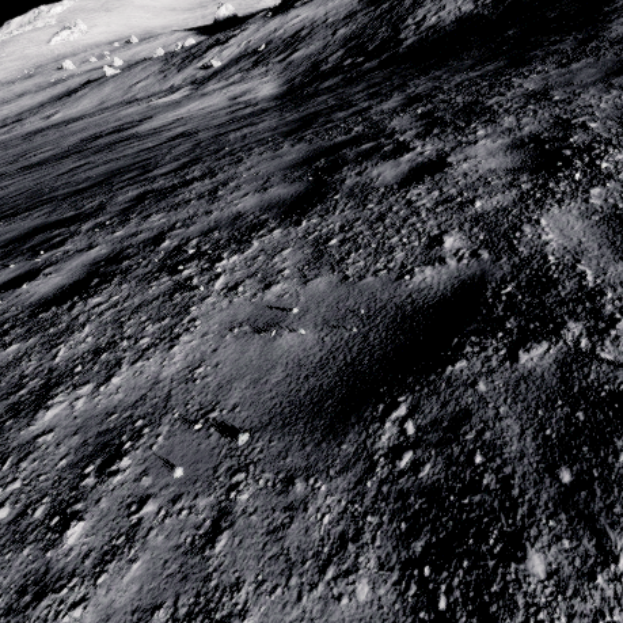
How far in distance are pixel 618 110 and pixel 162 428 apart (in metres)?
4.69

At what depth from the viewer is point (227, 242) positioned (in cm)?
377

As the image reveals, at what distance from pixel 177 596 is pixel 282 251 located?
2298mm

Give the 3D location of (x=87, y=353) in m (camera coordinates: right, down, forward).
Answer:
(-1.40, 0.25, 2.81)

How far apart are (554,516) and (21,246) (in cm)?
620

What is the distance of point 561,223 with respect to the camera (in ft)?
8.31

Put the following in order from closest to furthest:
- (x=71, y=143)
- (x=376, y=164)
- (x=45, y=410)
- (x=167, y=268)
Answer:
(x=45, y=410), (x=167, y=268), (x=376, y=164), (x=71, y=143)

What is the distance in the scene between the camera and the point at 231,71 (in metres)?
28.2

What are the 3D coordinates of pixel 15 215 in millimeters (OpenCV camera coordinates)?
(-5067, -1691, 7521)

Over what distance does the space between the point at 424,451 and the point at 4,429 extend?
2.15m

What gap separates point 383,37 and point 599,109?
18342 mm

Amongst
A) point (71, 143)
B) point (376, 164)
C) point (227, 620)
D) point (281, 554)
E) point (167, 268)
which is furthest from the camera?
point (71, 143)

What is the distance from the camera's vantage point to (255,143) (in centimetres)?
752

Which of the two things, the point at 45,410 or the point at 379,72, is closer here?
the point at 45,410

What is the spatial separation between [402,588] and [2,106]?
237 feet

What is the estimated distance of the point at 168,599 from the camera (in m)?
1.44

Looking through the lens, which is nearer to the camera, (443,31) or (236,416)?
(236,416)

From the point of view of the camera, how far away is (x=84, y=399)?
7.91 ft

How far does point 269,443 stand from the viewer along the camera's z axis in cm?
182

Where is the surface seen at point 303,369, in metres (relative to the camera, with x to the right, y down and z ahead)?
(-0.03, 0.27, 2.12)

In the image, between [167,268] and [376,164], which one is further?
[376,164]

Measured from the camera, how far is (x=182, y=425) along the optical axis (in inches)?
80.4

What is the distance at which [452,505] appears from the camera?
1400 mm
